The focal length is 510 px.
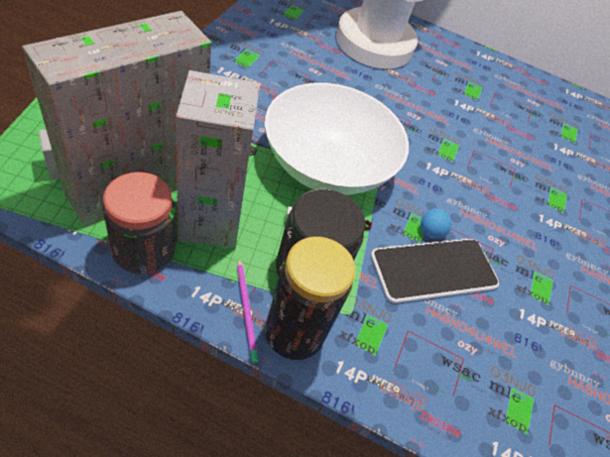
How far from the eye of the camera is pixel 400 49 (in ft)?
2.90

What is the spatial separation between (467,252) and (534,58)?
531 millimetres

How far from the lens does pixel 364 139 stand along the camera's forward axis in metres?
0.75

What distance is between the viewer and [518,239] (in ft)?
2.35

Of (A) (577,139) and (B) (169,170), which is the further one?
(A) (577,139)

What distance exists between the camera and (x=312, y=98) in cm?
74.0

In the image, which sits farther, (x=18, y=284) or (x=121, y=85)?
(x=18, y=284)

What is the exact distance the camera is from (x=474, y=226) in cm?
71.5

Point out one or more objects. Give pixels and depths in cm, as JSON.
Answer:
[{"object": "bowl", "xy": [335, 138], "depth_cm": 75.7}, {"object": "box", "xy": [213, 157], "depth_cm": 49.2}, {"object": "pen", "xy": [247, 313], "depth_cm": 56.0}]

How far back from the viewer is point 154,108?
525 millimetres

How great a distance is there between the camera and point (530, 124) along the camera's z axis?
34.78 inches

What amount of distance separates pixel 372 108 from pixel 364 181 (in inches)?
4.56

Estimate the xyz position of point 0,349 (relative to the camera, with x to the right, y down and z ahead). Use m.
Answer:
(-0.814, 0.323, 1.361)

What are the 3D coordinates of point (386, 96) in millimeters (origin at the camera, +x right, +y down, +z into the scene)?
(135, -220, 853)

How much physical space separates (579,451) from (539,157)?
0.47 metres

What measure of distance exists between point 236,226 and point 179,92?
15.7 centimetres

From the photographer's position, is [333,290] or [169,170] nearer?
[333,290]

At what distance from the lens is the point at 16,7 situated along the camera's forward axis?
7.280 feet
